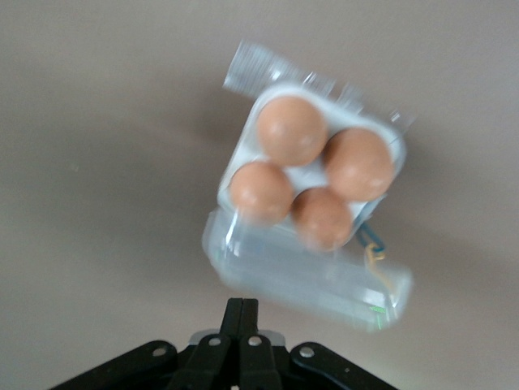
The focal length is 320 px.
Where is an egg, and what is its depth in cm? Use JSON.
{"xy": [293, 132], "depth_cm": 17.3}
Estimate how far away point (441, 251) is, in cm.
27.8
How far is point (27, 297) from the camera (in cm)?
31.1
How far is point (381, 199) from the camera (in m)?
0.251
